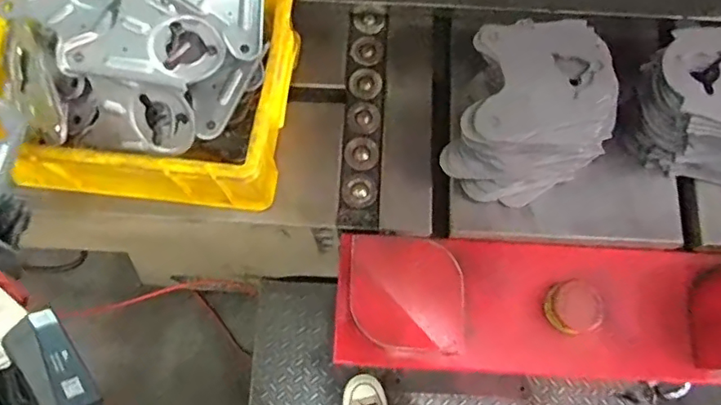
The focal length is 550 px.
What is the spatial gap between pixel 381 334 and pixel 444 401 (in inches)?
35.61

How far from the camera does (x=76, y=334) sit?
166.8 cm

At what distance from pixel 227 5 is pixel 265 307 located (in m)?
0.98

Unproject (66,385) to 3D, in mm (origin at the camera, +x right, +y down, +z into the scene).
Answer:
(-182, 114, 335)

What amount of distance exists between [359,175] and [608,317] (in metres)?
0.35

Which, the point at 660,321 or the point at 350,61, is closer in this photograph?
the point at 660,321

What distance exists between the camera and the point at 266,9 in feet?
1.99

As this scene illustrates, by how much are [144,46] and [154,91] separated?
1.80 inches

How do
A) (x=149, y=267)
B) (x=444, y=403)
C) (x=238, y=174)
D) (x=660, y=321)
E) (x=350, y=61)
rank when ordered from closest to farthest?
1. (x=238, y=174)
2. (x=660, y=321)
3. (x=350, y=61)
4. (x=444, y=403)
5. (x=149, y=267)

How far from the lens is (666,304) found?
0.66 meters

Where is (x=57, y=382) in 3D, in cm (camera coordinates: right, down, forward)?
(-18.7, 11.1, 33.3)

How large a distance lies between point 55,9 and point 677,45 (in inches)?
25.92

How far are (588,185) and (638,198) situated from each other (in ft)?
0.21

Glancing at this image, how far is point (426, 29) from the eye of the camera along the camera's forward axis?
2.491 ft

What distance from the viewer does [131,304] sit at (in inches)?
69.78

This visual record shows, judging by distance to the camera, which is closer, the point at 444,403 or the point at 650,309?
the point at 650,309

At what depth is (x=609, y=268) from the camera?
67.6cm

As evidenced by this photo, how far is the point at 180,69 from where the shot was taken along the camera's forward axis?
0.56m

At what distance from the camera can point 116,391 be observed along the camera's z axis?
166.1 cm

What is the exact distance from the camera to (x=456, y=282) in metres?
0.58

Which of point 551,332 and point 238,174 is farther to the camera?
point 551,332

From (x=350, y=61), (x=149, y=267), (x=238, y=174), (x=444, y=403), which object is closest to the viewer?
(x=238, y=174)

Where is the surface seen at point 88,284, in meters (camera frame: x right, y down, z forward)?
(-0.872, 0.264, 1.742)
